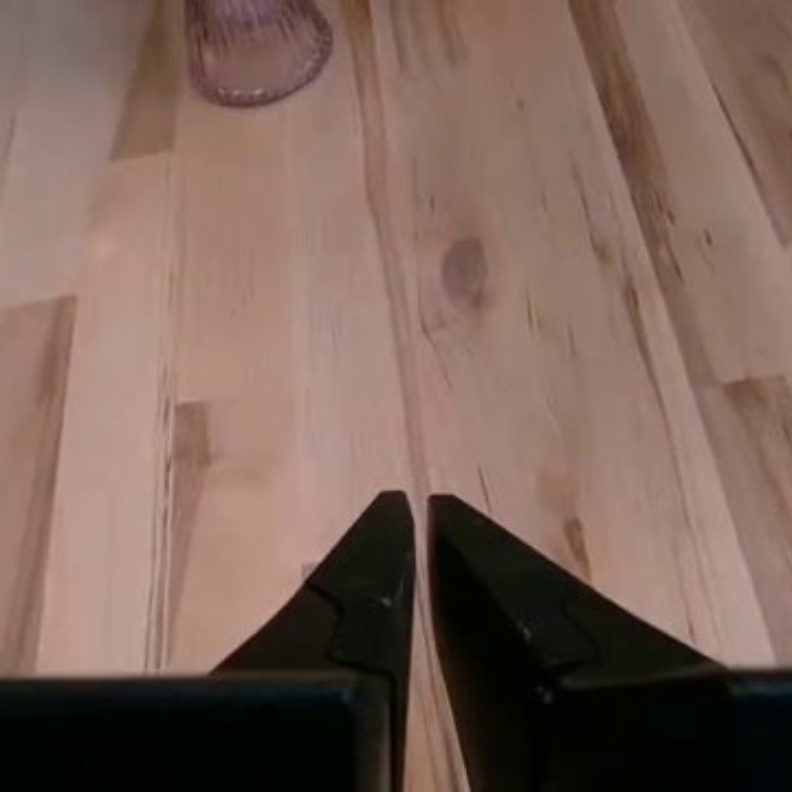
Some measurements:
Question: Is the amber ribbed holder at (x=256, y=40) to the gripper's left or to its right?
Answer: left

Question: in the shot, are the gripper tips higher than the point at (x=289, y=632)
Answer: yes

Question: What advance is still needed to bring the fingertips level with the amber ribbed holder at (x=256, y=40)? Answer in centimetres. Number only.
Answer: 25

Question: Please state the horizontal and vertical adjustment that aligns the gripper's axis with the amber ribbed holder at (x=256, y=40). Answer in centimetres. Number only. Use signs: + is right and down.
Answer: (-6, -9)

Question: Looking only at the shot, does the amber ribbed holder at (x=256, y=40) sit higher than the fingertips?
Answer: yes

